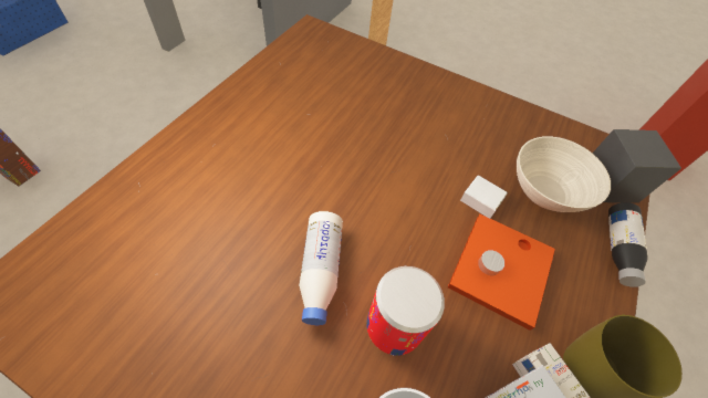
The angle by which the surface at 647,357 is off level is 87 deg.
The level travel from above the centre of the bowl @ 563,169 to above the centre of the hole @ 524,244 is 12.4cm.
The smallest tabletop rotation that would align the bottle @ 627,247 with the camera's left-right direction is 72 deg.
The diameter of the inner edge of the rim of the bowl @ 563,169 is 13.6cm.
